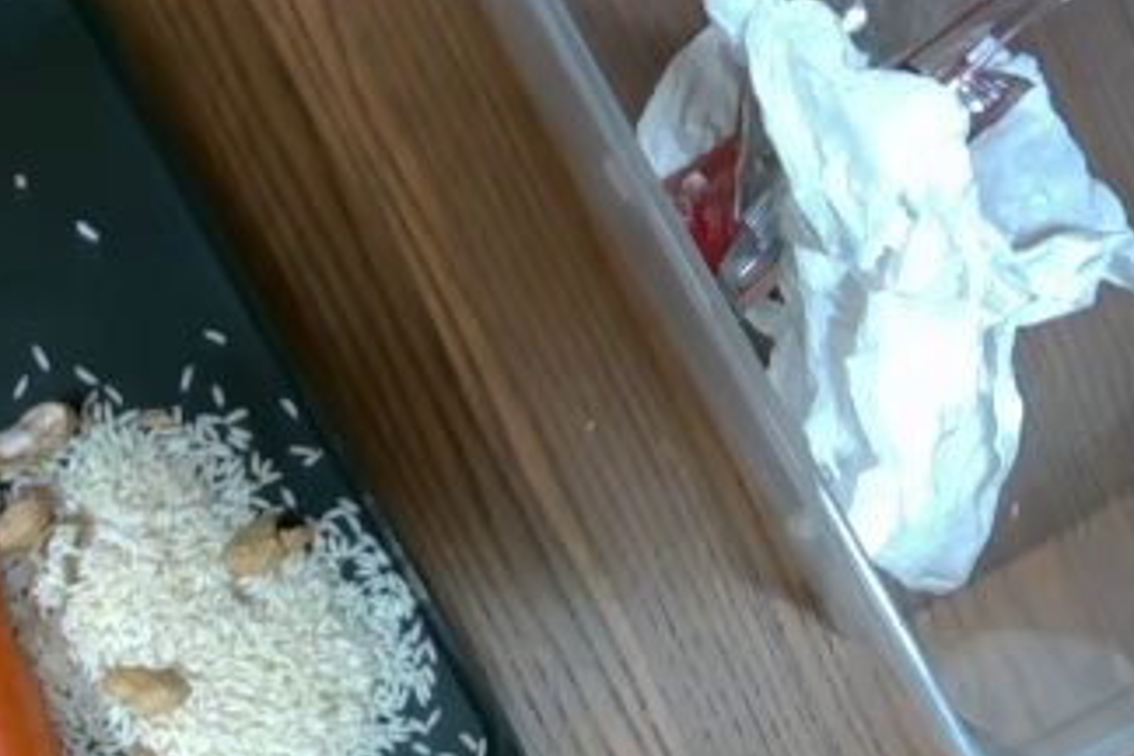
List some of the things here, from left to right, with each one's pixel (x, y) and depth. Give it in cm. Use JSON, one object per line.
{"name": "brown peanut", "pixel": [148, 691], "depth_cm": 29.9}
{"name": "brown peanut", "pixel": [264, 544], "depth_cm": 30.2}
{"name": "clear red plastic wrapper", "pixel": [701, 194], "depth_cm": 29.0}

